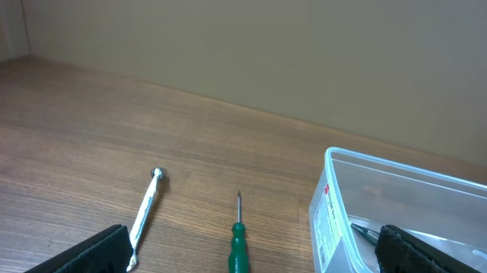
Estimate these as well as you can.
**Question:** If the wrist camera were aimed at the screwdriver seen at [238, 257], which way should it pan to aim at the silver wrench seen at [157, 173], left or right?
**Answer:** left

**Question:** If you guide a person facing the camera toward the silver wrench seen at [157, 173] by clock directions, with 12 straight ahead, is it closer to 9 o'clock or 3 o'clock?
**Answer:** 3 o'clock

**Question:** Were the photo printed and hung upside down on a wall, which of the silver wrench seen at [157, 173] or the screwdriver seen at [238, 257] would be seen nearer the ceiling?
**Answer:** the screwdriver

